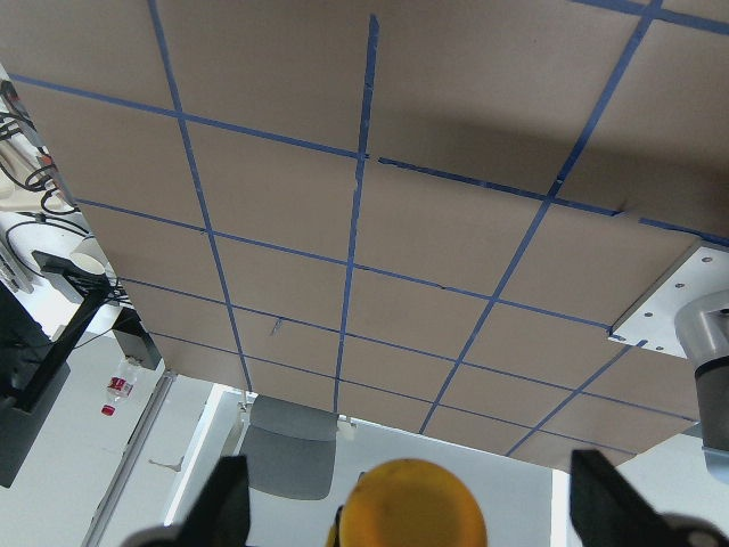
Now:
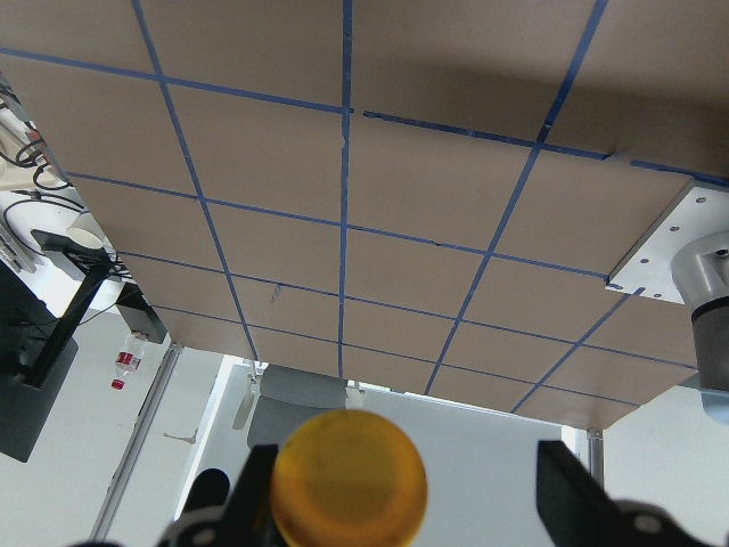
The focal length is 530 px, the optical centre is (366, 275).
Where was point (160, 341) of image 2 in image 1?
[153, 367]
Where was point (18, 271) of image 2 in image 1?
[15, 291]
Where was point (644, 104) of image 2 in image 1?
[655, 166]
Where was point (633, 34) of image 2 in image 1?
[648, 101]
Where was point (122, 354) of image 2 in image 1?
[114, 380]
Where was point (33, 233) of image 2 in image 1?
[34, 254]
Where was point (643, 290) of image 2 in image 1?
[645, 342]
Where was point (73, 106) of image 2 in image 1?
[89, 137]
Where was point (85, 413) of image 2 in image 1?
[70, 435]
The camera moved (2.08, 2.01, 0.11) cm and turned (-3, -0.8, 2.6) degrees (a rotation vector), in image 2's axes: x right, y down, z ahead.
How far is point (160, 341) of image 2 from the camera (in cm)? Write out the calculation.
In image 1: (153, 367)
Lens distortion: small
With the camera's turn undone = (153, 367) rotated by (3, 0.8, -2.6) degrees = (167, 347)
Disparity in x = 167 - 160 = 7 px, too small to triangulate
Depth by eye ≈ 150.1 cm
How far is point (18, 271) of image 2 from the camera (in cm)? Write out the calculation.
In image 1: (15, 291)
Lens distortion: small
With the camera's turn undone = (15, 291) rotated by (3, 0.8, -2.6) degrees = (26, 279)
Disparity in x = 26 - 18 = 8 px, too small to triangulate
Depth by eye ≈ 137.8 cm
